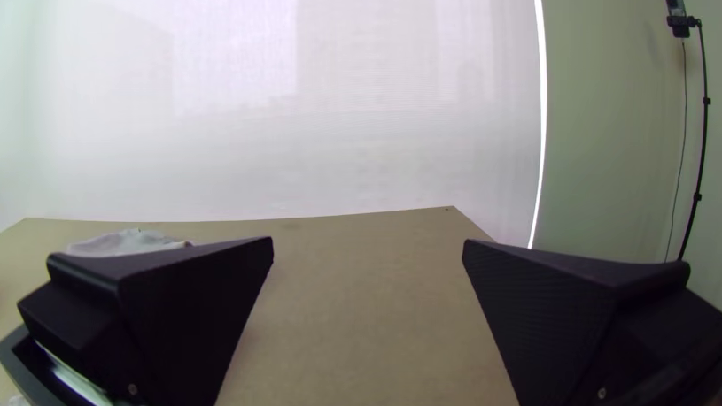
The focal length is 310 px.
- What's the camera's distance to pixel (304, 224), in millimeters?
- 537 mm
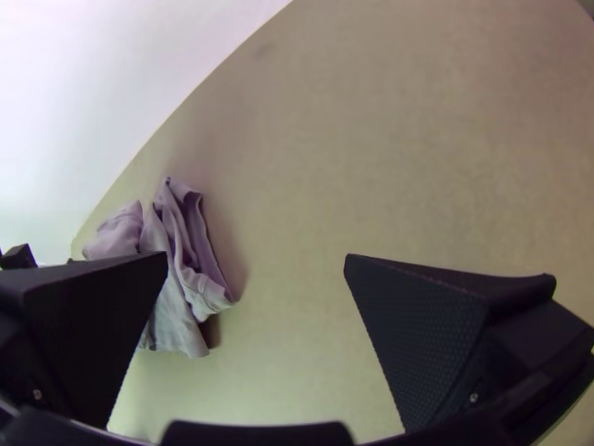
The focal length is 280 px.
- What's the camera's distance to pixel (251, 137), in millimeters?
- 279 mm
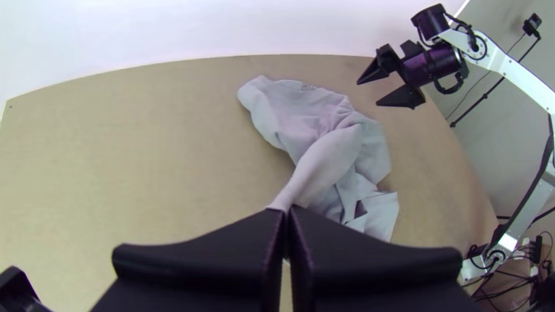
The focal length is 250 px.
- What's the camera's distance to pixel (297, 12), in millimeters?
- 521 mm
